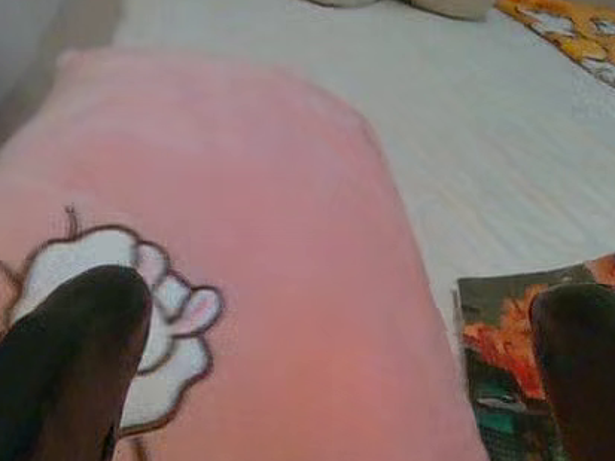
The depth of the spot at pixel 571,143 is 78 centimetres.
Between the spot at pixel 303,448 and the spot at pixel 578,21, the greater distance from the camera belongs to the spot at pixel 578,21.
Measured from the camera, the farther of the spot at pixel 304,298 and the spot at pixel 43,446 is the spot at pixel 304,298.
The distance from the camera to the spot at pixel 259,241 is 26 centimetres.
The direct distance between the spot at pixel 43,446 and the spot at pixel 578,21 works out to 144 centimetres.
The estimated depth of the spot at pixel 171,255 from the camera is 23 centimetres.
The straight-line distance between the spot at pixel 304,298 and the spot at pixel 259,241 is 3 centimetres.
